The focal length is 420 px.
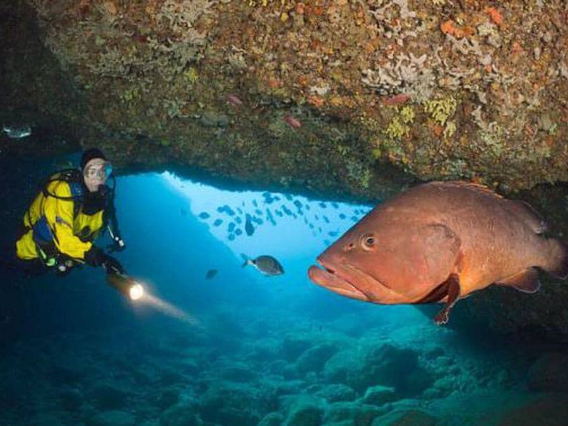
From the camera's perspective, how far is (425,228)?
2253mm

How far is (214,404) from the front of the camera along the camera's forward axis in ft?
29.6

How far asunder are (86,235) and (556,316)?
666cm

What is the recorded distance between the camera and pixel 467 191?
8.16 ft

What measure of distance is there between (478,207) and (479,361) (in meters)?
7.31

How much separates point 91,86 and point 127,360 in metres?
9.48

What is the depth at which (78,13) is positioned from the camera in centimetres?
408

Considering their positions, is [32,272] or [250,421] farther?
[250,421]

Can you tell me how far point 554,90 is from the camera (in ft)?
11.7

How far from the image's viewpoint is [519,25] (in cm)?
336

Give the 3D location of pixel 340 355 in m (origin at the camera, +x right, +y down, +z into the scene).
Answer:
(1.62, 4.06, 11.96)

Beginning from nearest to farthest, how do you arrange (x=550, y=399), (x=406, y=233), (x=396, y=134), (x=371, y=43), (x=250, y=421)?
(x=406, y=233)
(x=371, y=43)
(x=396, y=134)
(x=550, y=399)
(x=250, y=421)

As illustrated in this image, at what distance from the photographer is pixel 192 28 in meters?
4.12

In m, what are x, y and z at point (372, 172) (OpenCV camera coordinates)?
(1.31, -0.60, 6.17)

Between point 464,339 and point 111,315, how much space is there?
1291cm

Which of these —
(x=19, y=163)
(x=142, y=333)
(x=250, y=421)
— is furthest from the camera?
(x=142, y=333)

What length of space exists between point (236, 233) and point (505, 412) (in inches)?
370

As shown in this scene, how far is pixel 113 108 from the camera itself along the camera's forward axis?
584 centimetres

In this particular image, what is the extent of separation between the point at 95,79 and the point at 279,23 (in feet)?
9.24

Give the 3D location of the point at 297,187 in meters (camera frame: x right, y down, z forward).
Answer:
(0.28, -0.52, 8.62)

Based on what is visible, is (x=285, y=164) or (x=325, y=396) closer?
(x=285, y=164)

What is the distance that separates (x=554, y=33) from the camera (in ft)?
11.2

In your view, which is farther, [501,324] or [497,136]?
[501,324]
